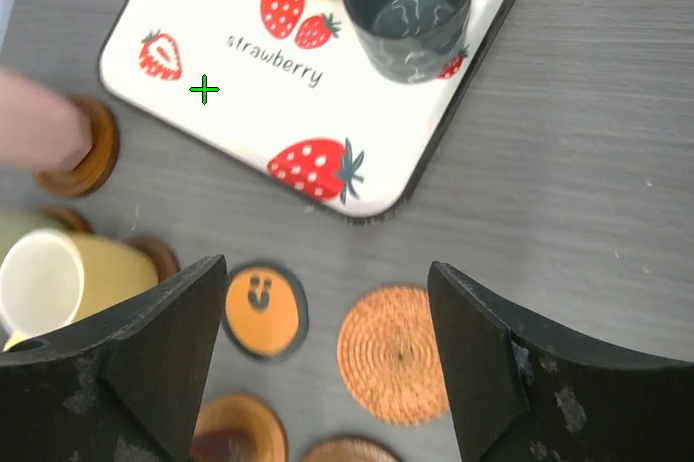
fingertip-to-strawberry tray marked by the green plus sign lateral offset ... 4.8 inches left.
